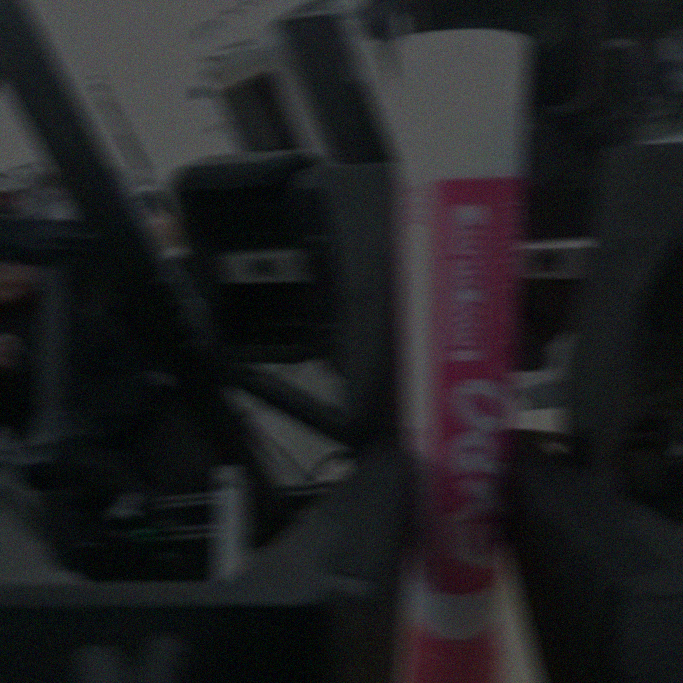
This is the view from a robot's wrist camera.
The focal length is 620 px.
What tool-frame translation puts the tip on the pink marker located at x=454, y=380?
0.2 centimetres left, 2.0 centimetres up, 1.5 centimetres back
